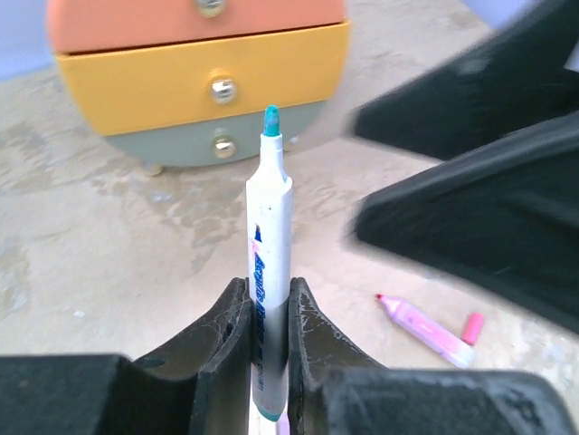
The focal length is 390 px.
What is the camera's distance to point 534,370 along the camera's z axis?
0.367 meters

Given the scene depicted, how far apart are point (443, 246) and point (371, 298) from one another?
312 millimetres

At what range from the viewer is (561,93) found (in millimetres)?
148

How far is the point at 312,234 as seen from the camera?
414mm

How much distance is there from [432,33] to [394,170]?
279 mm

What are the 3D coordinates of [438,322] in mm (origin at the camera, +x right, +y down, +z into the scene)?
(147, 103, 381)

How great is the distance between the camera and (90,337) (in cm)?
34.6

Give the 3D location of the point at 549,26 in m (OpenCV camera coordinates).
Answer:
(0.094, -0.069, 0.140)

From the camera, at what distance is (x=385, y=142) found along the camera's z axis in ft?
0.548

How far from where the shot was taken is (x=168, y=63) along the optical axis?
292 millimetres

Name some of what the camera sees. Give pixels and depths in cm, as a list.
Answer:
- pink pen (424, 328): 36.5 cm
- teal-tipped pen (270, 227): 10.3 cm
- reddish-pink cap (472, 326): 37.4 cm

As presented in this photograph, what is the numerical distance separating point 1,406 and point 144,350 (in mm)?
347

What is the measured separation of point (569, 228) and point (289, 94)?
30.4 centimetres

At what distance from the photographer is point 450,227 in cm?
8.4

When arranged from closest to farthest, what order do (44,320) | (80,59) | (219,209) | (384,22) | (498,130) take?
(498,130) → (80,59) → (44,320) → (219,209) → (384,22)

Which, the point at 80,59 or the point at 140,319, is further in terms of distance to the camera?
the point at 140,319

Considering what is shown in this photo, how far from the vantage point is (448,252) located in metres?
0.087

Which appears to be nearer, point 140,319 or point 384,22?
point 140,319
